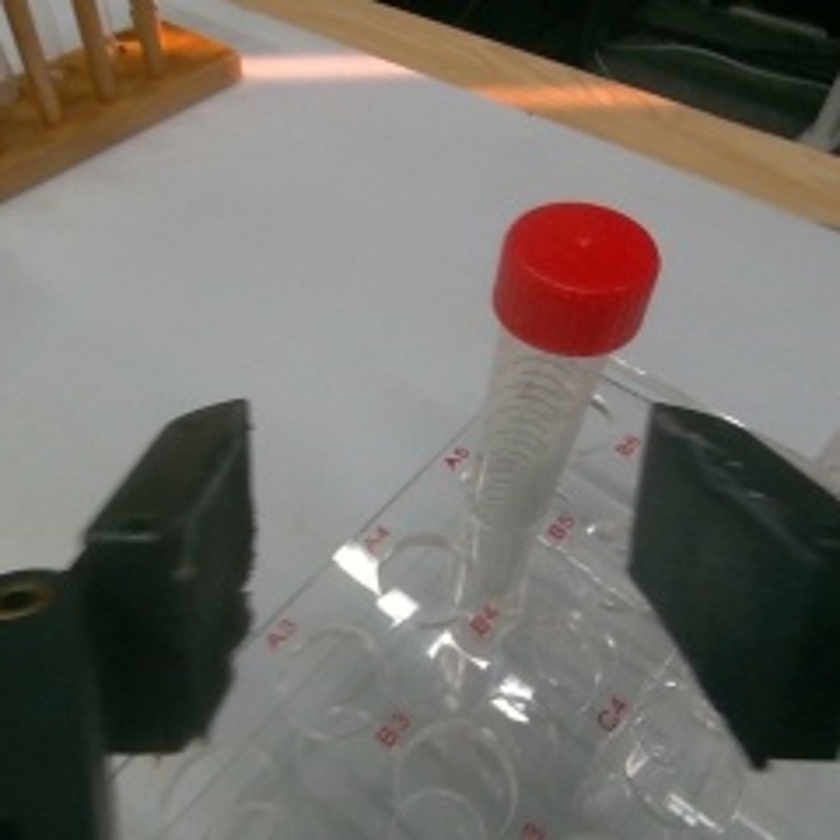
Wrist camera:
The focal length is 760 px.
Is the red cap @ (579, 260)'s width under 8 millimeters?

Nope

